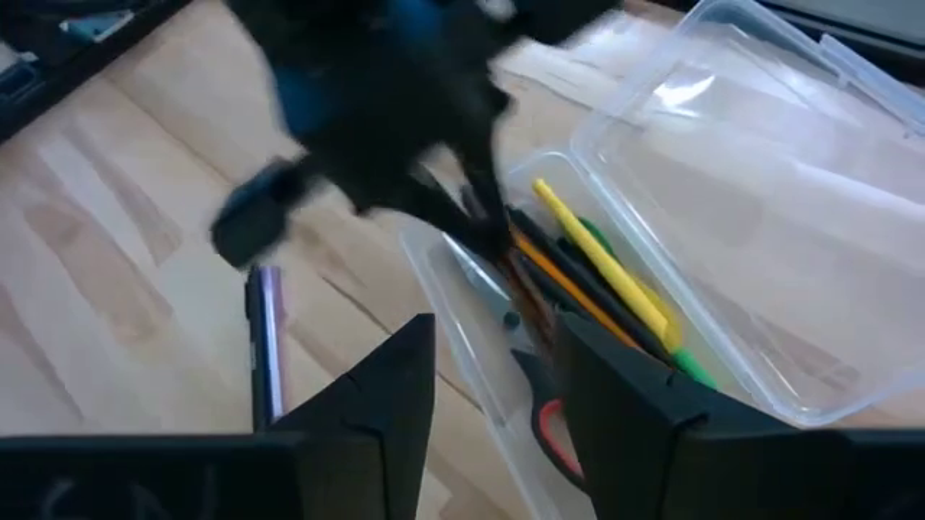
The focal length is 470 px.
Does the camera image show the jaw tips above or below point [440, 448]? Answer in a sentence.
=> The jaw tips appear above point [440, 448] in the camera image.
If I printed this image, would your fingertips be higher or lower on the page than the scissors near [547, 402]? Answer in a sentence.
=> The fingertips are higher in the image.
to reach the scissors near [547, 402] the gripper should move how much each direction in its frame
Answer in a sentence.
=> The end effector reaches the scissors with its fingertips after moving 3.9cm right, 11.2cm down and 12.5cm forward.
